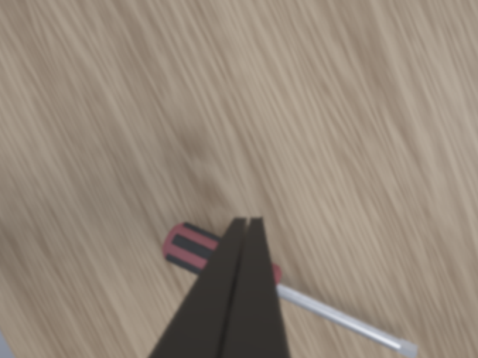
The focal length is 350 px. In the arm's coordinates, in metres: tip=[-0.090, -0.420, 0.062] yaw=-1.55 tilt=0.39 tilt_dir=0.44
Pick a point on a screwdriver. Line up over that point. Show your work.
Screwdriver: at (198, 246)
Spot straight below the gripper: (302, 153)
Gap right in the picture ≈ -0.056 m
Gap up in the picture ≈ -0.049 m
Picture right, in the arm's axes = (cos(yaw), sin(yaw)) = (cos(-1.55), sin(-1.55)) = (0.021, -1.000)
Picture up, in the arm's axes = (-sin(yaw), cos(yaw)) = (1.000, 0.021)
Move = gap right × picture right + gap up × picture up = -0.056 × (0.021, -1.000) + (-0.049) × (1.000, 0.021) = (-0.050, 0.055) m
Goal = tip + move = (-0.090, -0.420) + (-0.050, 0.055) = (-0.140, -0.365) m
Distance to move = √((-0.050)² + 0.055²) = 0.074 m
Lined up already (within 0.02 m)? 0.074 ≥ 0.02, so no
